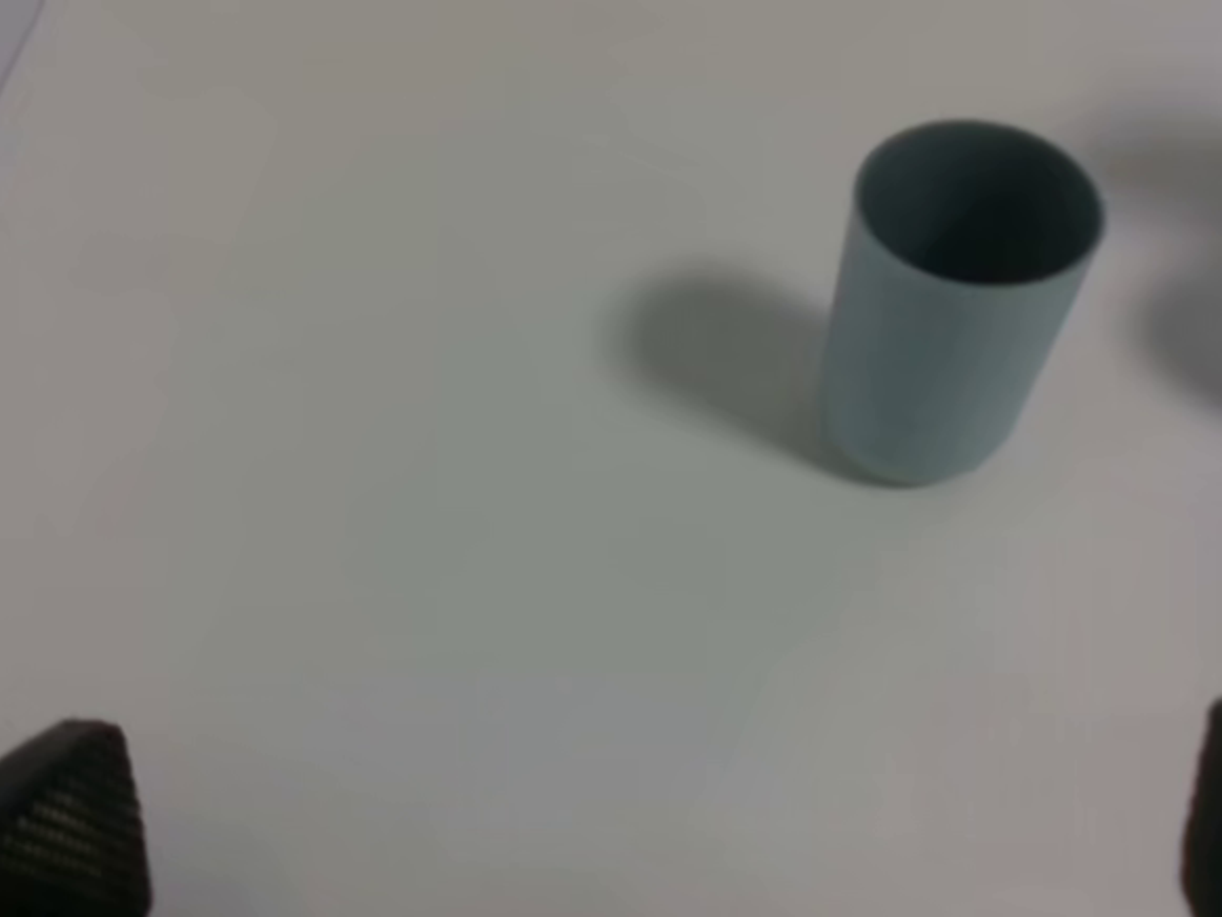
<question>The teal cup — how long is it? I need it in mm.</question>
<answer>112 mm</answer>
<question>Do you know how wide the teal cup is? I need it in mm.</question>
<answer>63 mm</answer>
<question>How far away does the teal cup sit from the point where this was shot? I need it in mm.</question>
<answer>389 mm</answer>
